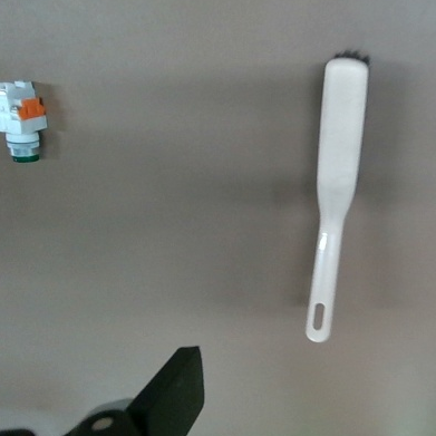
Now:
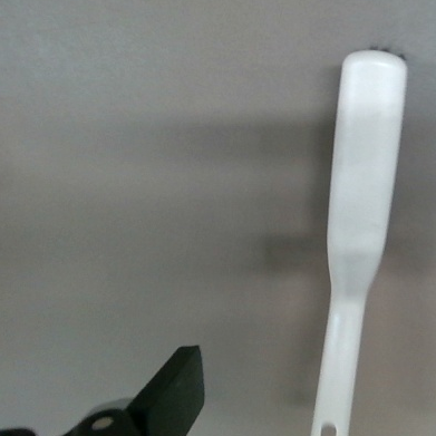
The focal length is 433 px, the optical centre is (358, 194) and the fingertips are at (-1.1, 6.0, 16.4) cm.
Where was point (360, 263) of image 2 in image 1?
[339, 199]
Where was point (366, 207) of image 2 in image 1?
[342, 162]
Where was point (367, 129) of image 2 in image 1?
[342, 111]
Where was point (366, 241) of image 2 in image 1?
[343, 183]
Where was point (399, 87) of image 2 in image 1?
[365, 83]
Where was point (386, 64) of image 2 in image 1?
[355, 68]
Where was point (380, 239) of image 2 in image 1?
[353, 181]
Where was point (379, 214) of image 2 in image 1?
[351, 166]
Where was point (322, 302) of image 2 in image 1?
[312, 228]
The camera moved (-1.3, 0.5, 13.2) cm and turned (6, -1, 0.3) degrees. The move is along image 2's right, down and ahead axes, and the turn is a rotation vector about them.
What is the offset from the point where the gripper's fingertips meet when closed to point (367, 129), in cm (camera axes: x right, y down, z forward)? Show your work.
In image 1: (342, 111)
Lens distortion: small
Without the rotation = (342, 111) rotated by (-6, 1, -0.3) degrees = (349, 157)
Parallax in y = 157 − 129 = 28 px
Pixels from centre = 157 − 194 = -37 px
Depth = (focal length × move down − pixels from centre × move ahead) / parallax = (433 × 0.5 − (-37) × 13.2) / 28 = (216.5 − (-488.4)) / 28 = 704.9 / 28 = 25.2 cm
Right of the camera = (x − centre x) × depth / focal length = (367 − 358) × 25.2 / 433 = 0.5 cm
Down from the camera = (y − centre y) × depth / focal length = (129 − 194) × 25.2 / 433 = -3.8 cm
From the fingertips = (right, down, depth) − fingertips = (0.5, -3.8, 25.2) − (-1.1, 6.0, 16.4) = (1.6, -9.8, 8.8) cm
Between the fingers? no
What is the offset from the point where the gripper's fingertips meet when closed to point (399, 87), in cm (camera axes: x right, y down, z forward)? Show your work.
In image 1: (365, 83)
Lens distortion: small
Without the rotation = (365, 83) rotated by (-6, 1, -0.3) degrees = (372, 130)
Parallax in y = 130 − 87 = 43 px
Pixels from centre = 130 − 194 = -64 px
Depth = (focal length × move down − pixels from centre × move ahead) / parallax = (433 × 0.5 − (-64) × 13.2) / 43 = (216.5 − (-844.8)) / 43 = 1061.3 / 43 = 24.7 cm
Right of the camera = (x − centre x) × depth / focal length = (399 − 358) × 24.7 / 433 = 2.3 cm
Down from the camera = (y − centre y) × depth / focal length = (87 − 194) × 24.7 / 433 = -6.1 cm
From the fingertips = (right, down, depth) − fingertips = (2.3, -6.1, 24.7) − (-1.1, 6.0, 16.4) = (3.4, -12.1, 8.3) cm
Between the fingers? no
